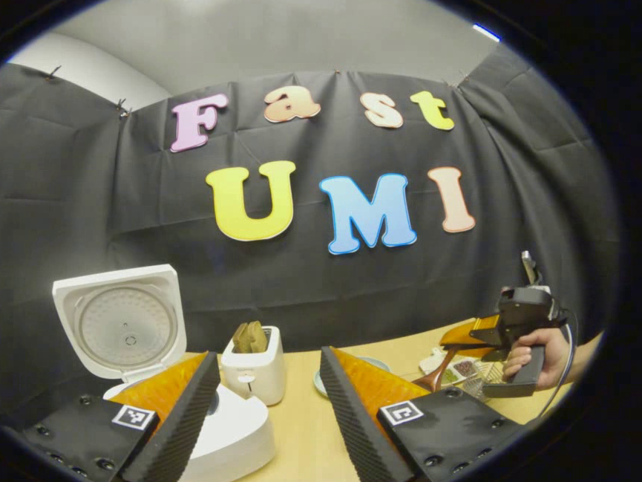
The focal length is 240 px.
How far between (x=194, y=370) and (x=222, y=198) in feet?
2.854

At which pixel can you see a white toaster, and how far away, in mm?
(254, 370), 453 mm

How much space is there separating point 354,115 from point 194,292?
110.8 cm

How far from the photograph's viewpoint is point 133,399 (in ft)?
0.182

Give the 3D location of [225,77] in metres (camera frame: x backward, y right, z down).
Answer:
(-1.834, -0.869, -2.065)

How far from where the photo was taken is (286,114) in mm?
904

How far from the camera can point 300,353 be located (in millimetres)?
801

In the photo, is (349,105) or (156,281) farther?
(349,105)

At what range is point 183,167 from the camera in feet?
2.789

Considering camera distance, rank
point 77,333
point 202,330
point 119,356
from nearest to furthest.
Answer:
point 77,333 → point 119,356 → point 202,330

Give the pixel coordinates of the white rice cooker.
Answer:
(225,433)

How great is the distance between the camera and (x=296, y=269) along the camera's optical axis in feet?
2.881

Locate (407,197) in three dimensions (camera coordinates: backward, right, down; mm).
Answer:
(-906, 358, -196)

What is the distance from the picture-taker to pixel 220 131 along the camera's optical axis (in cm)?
87.6

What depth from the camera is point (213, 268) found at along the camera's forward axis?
2.767 ft

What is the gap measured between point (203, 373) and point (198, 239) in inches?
33.91

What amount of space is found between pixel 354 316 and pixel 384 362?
265 mm

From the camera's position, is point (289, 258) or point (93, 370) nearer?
point (93, 370)

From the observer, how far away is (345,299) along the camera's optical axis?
88.6 cm
